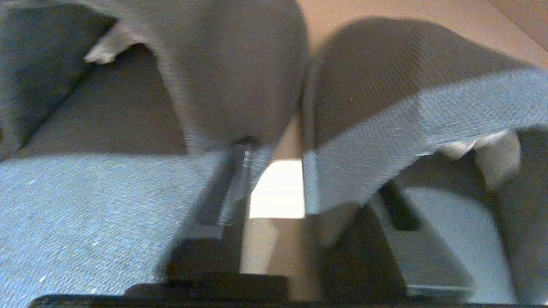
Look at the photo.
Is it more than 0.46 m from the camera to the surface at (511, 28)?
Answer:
no
